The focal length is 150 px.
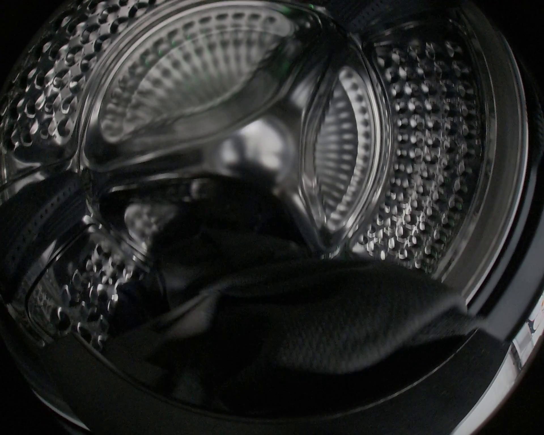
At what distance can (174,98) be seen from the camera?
108mm

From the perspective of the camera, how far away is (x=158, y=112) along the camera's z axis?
0.11 m

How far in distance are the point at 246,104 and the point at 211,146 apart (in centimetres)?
5.4

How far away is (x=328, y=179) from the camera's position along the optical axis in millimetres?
206

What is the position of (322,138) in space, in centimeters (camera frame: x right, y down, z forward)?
(6.4, -9.9, 16.6)

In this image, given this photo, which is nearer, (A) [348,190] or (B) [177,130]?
(B) [177,130]

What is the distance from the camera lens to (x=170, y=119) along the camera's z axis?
113mm

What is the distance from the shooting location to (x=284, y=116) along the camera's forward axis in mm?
137

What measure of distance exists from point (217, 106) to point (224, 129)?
25mm

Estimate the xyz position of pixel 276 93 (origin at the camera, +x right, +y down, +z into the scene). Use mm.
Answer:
(5, -125, 121)

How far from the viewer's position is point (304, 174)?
17.7 centimetres

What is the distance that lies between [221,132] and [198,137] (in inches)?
0.91

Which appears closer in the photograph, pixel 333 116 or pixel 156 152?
pixel 156 152

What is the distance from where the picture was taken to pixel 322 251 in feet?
0.89

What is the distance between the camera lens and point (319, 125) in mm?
157

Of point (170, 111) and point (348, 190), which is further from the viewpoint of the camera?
point (348, 190)
